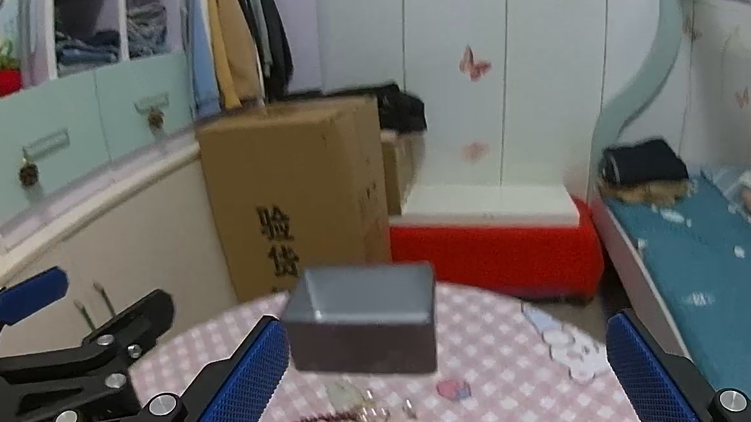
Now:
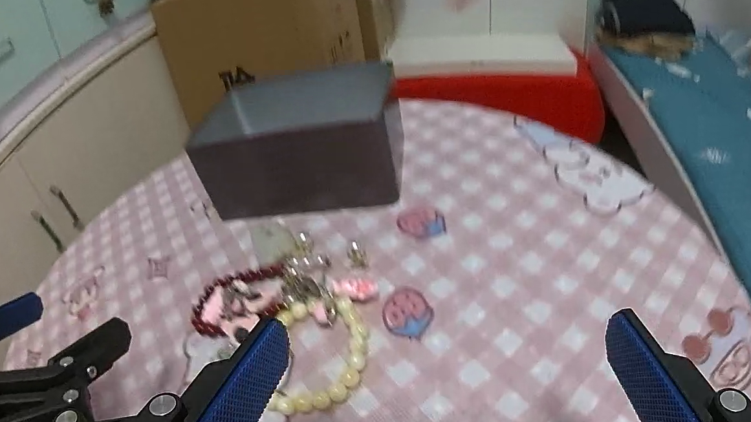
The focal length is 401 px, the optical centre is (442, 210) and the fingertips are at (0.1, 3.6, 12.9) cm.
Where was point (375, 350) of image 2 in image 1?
out of view
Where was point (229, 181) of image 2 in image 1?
[307, 347]
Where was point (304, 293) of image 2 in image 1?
out of view
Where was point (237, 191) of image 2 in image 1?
[312, 354]
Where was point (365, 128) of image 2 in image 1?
[419, 327]
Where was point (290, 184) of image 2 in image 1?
[355, 354]
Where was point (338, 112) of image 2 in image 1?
[397, 311]
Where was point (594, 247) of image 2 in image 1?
[572, 407]
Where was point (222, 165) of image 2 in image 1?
[303, 336]
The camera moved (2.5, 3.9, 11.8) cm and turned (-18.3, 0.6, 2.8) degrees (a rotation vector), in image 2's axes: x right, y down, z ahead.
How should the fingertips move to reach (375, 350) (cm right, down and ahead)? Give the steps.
Match in image 1: out of view, so can't triangulate
Depth: about 19.2 cm
Right of the camera: about -3.4 cm
Down from the camera: about 7.0 cm
Offset = (right, down, depth) - fingertips = (-3.4, 7.0, 19.2) - (0.1, 3.6, 12.9) = (-3.5, 3.4, 6.3) cm
Would the fingertips close on that exact spot? no
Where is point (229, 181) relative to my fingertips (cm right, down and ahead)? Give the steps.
Match in image 1: (307, 347)
Lens distortion: too large to triangulate
Depth: about 25.3 cm
Right of the camera: about -15.0 cm
Down from the camera: about -2.1 cm
Offset = (right, down, depth) - fingertips = (-15.0, -2.1, 25.3) - (0.1, 3.6, 12.9) = (-15.1, -5.7, 12.4) cm
Would the fingertips close on that exact spot? no
